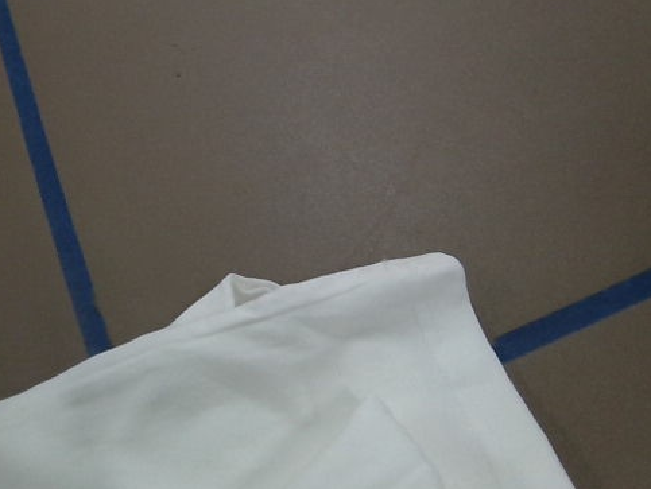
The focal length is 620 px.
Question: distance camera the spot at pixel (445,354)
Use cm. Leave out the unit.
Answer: 22.4

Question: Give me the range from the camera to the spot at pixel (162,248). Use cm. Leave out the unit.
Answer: 25.9

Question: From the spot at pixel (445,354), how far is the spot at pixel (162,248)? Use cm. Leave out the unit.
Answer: 12.3

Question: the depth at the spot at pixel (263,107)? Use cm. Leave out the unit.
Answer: 29.4

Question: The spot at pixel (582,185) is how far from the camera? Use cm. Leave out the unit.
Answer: 26.5

